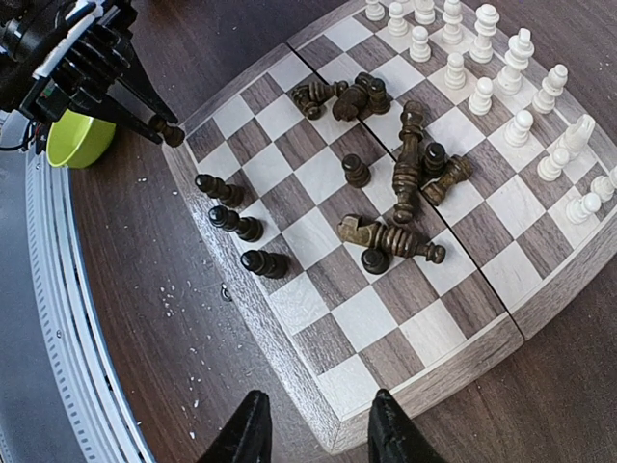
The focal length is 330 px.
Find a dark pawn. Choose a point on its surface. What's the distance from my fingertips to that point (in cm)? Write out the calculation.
Where the fingertips would meet: pixel (318, 404), depth ≈ 9.2 cm
Dark pawn: pixel (264, 264), depth ≈ 18.4 cm
Ahead = object depth - fingertip depth = 18.4 - 9.2 = 9.2 cm
Right of the fingertips ≈ -2.9 cm
Down from the fingertips ≈ -3.4 cm
Total distance = √(ahead² + right² + down²) = √(9.2² + (-2.9)² + (-3.4)²) = 10.2 cm
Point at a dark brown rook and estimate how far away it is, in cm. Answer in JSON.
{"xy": [459, 169], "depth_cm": 17.5}
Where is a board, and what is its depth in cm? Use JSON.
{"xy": [341, 332], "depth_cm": 19.2}
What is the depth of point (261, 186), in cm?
22.8
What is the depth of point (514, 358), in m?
0.178
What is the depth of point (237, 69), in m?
0.294
